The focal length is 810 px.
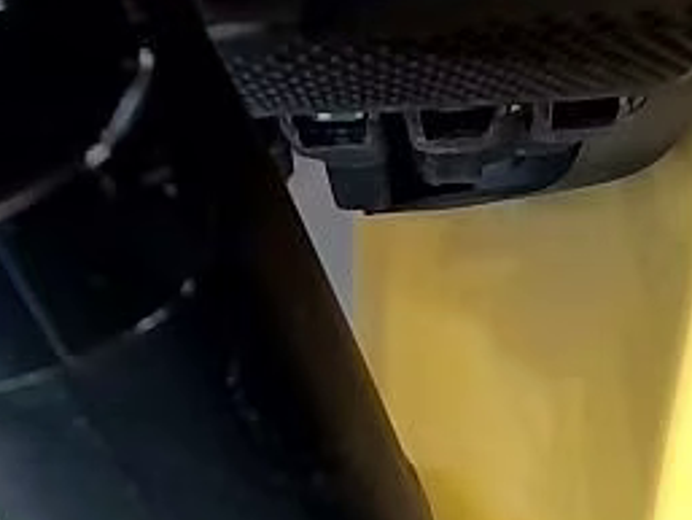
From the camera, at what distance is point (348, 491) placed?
67 mm

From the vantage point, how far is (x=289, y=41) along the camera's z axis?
6.8 cm

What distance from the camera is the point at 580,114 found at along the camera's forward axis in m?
0.11

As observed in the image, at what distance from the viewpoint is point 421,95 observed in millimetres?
77

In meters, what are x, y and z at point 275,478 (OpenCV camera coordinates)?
(-0.005, 0.017, 0.063)

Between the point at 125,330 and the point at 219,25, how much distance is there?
0.078ft

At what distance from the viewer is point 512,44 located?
6.7cm

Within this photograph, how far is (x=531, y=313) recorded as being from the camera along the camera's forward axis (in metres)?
0.36

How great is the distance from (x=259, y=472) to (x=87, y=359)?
16 millimetres

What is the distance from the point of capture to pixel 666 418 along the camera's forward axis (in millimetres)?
262

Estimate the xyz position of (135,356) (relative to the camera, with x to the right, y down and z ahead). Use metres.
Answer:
(-0.015, 0.007, 0.057)

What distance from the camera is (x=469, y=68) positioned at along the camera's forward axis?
0.07 meters

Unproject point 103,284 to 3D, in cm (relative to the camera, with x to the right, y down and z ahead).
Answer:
(-1.6, 0.2, 5.6)

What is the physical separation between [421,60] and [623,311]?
0.781 ft

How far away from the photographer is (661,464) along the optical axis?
26.3 cm
